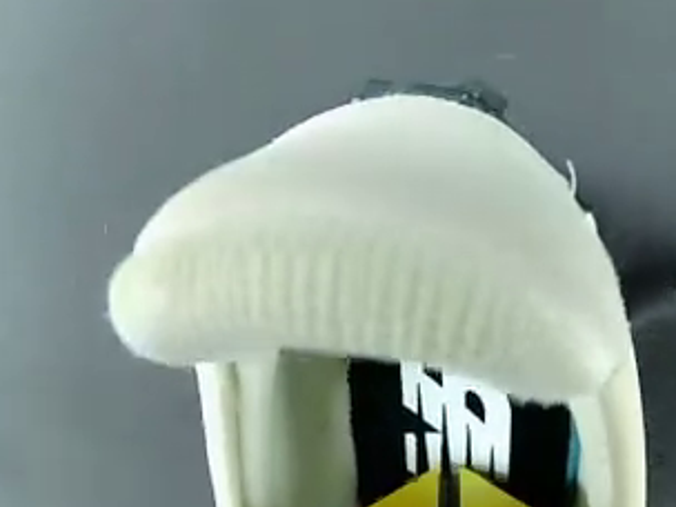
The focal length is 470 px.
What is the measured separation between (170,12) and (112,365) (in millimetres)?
145

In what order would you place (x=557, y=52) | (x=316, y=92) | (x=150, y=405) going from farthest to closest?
(x=150, y=405) → (x=316, y=92) → (x=557, y=52)

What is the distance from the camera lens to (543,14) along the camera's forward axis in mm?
128

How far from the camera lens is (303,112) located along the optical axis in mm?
151

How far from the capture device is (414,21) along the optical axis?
140mm

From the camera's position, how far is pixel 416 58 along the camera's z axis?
0.460 ft

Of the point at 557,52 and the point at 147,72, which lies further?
the point at 147,72

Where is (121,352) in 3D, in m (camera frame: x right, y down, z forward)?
(-0.093, 0.038, 0.179)

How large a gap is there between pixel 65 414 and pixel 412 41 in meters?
0.22

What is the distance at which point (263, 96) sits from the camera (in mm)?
155

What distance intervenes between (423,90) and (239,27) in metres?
0.07

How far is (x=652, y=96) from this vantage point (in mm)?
120

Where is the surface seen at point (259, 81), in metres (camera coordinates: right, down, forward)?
(-0.030, -0.060, 0.155)

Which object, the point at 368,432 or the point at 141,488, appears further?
the point at 141,488

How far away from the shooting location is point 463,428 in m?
0.10

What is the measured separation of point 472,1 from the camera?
134 mm

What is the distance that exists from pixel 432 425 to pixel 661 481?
102 millimetres

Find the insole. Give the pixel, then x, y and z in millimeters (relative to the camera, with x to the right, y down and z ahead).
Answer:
(463, 403), at (28, 35, 101)
